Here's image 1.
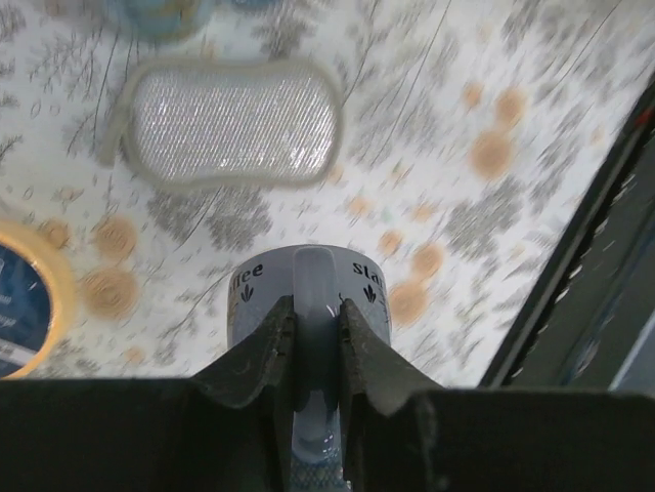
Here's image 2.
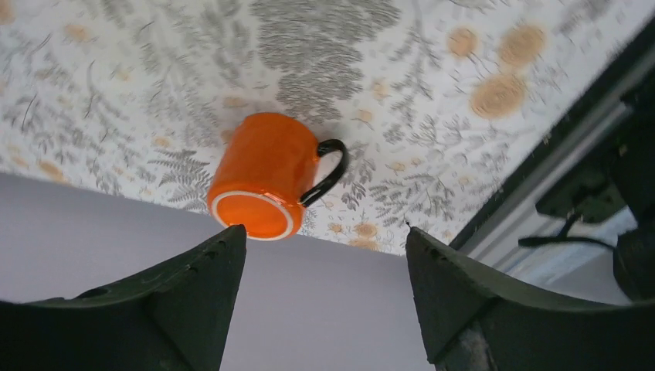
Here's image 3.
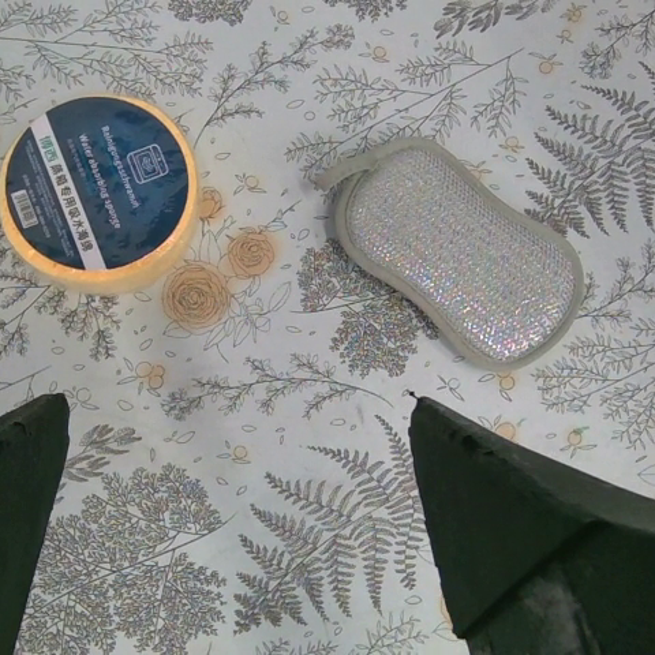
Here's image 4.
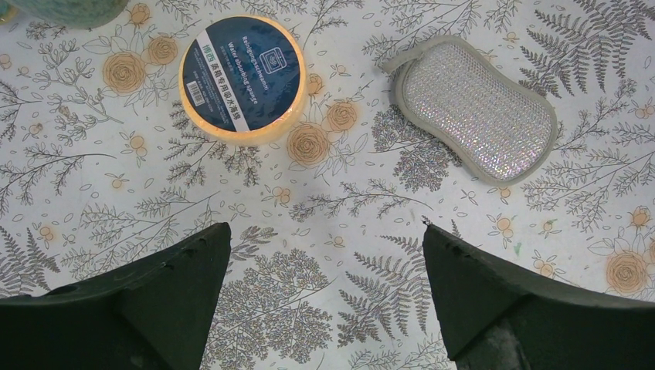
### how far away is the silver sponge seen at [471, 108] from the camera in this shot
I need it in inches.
~11.6 inches.

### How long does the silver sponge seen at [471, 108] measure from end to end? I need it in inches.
~6.3 inches.

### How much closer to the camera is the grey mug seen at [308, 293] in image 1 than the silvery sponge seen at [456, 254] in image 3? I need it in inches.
8.2 inches.

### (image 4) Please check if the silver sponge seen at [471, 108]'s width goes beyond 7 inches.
No.

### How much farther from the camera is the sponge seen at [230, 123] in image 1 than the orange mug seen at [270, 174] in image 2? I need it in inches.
1.7 inches.

